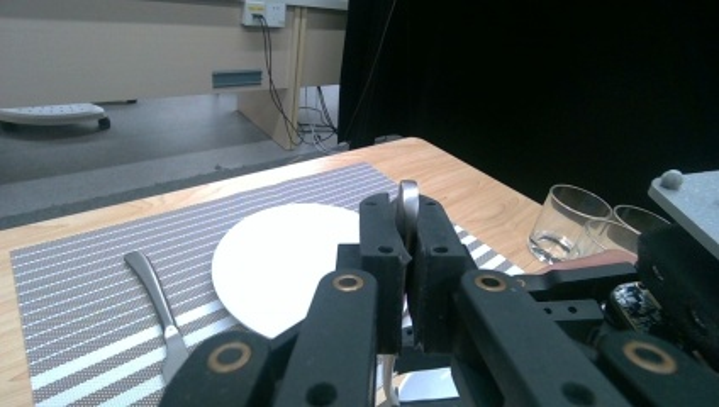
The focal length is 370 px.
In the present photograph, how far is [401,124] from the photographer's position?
1.75 meters

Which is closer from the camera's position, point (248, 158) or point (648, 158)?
point (648, 158)

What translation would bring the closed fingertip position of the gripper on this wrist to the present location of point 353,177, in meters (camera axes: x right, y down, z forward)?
(-0.021, -0.048, 0.451)

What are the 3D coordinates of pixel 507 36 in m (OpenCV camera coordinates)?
(0.503, -0.572, 1.251)

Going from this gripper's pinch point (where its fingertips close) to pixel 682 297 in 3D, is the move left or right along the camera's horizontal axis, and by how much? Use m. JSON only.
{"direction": "right", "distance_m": 0.095}

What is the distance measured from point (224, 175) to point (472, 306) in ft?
5.26

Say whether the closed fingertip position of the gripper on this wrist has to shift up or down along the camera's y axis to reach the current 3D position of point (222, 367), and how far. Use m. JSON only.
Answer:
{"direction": "down", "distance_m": 0.016}

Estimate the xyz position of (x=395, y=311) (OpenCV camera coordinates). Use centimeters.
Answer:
(0.8, 2.4, 8.2)

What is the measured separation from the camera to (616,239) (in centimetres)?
41.4

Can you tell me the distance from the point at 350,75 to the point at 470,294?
1.53 m

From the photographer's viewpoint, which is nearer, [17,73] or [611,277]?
[611,277]

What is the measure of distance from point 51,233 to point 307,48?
1439 mm

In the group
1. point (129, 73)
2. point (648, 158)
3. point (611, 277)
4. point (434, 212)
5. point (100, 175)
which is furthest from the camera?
point (100, 175)

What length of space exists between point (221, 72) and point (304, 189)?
45.13 inches

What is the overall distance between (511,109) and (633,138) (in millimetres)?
391

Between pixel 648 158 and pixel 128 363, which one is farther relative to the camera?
pixel 648 158

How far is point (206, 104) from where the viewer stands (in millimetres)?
2128

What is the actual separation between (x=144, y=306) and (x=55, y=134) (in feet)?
5.71

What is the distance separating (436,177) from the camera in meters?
0.61

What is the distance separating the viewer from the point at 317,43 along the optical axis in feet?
5.36

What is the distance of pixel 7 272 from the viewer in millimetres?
322

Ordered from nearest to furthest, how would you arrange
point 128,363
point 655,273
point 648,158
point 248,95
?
point 655,273 → point 128,363 → point 648,158 → point 248,95

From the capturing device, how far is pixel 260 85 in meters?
1.57

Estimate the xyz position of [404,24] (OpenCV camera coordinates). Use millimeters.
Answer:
(171, -704, 1443)

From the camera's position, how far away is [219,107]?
2.12 m

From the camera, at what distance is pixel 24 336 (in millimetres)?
278

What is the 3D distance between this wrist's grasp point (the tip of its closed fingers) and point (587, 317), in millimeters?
99
